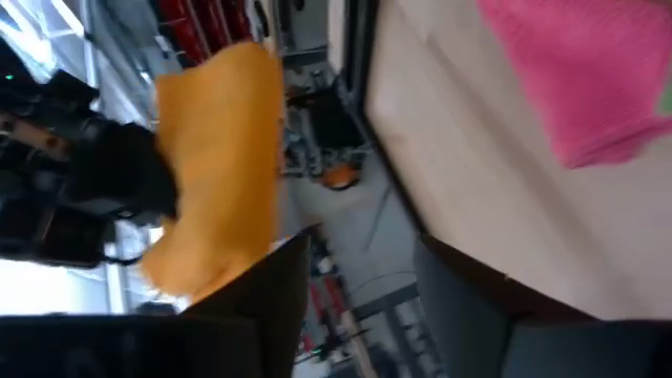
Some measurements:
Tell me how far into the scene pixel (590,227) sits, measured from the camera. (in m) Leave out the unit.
0.246
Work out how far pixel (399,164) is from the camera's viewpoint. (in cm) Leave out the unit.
56.9
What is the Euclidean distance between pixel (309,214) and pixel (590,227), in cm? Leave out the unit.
492.2
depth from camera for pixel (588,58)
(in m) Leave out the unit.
0.191
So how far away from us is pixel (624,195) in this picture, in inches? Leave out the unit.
8.5
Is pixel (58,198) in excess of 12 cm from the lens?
Yes.
